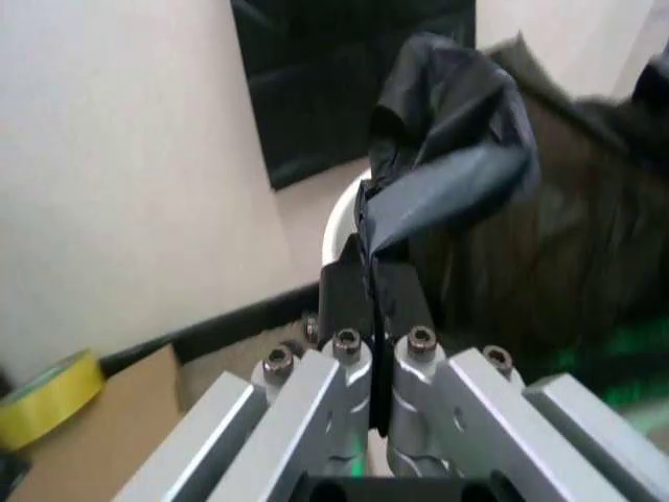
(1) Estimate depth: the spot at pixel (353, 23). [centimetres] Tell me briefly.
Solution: About 41.6 cm from the camera.
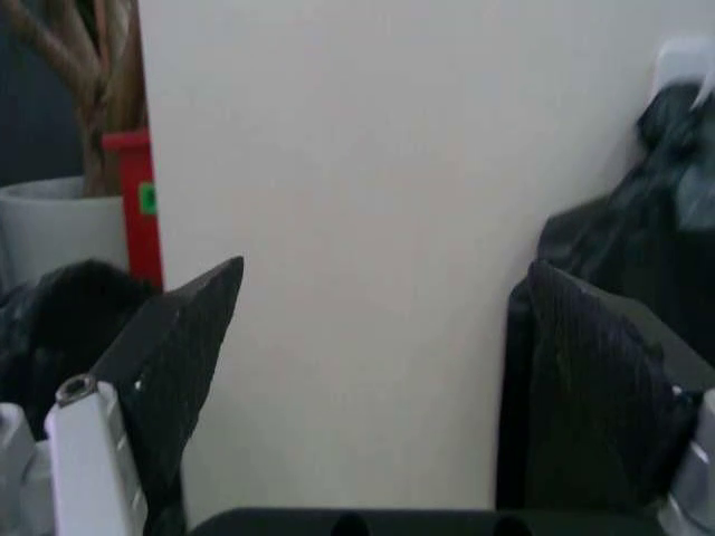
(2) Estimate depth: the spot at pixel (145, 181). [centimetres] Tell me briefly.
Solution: About 61.3 cm from the camera.
